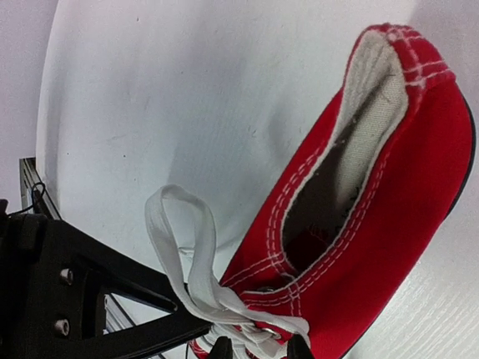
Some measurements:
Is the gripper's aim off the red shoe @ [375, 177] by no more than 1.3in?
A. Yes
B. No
B.
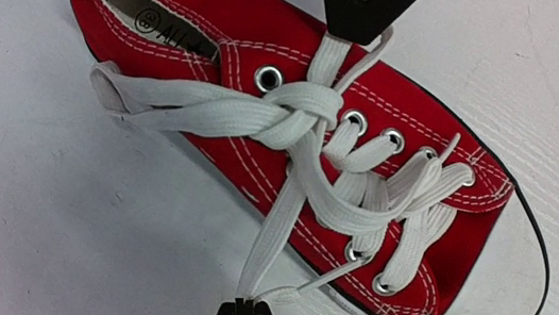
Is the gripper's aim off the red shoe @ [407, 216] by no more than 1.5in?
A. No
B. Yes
A.
